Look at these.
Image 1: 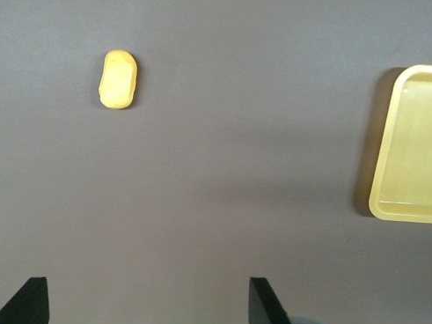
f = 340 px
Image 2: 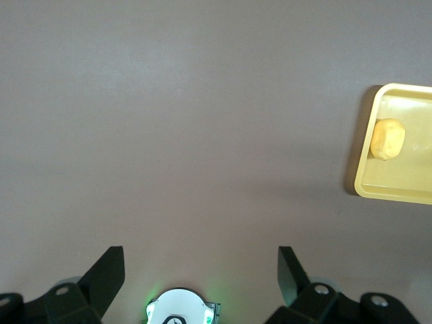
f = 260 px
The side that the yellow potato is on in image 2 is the right.
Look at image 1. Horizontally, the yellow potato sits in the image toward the left.
